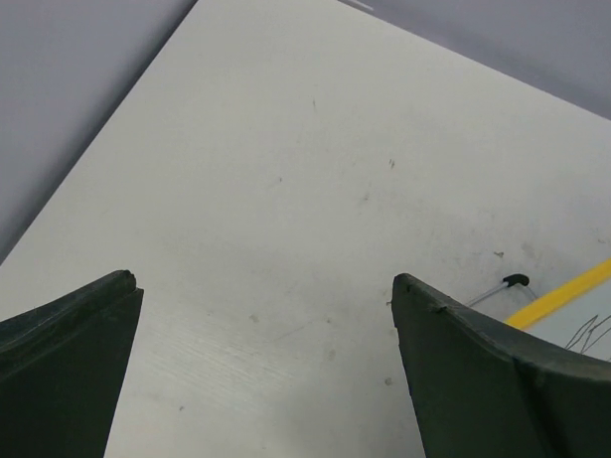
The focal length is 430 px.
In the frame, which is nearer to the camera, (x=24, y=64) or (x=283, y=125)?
(x=24, y=64)

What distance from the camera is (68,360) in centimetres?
9.5

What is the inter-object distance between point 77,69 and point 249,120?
183mm

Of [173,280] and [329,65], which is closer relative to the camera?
[173,280]

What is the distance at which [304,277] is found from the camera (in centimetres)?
42.5

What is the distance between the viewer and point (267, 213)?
1.464 feet

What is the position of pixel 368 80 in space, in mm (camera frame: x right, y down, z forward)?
(79, -189, 556)

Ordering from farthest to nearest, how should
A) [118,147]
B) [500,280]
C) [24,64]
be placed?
[500,280] → [118,147] → [24,64]

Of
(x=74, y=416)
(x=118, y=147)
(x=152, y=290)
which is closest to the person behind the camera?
(x=74, y=416)

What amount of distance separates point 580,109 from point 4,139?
70.0 centimetres

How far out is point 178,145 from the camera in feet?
1.50

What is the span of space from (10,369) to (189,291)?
0.33 metres

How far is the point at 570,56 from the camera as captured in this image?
58.6 centimetres

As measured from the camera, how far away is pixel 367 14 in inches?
24.16

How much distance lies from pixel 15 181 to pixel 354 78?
40.0cm

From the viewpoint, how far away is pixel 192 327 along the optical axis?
0.38 m

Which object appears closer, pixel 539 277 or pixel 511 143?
pixel 539 277

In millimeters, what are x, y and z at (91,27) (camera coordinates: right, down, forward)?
(-196, -185, 381)

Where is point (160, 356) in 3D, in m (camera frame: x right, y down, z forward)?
(-0.127, 0.111, 0.366)

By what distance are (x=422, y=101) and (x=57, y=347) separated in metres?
0.55

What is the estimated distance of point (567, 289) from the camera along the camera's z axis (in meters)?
0.17

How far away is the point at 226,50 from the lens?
1.728 ft
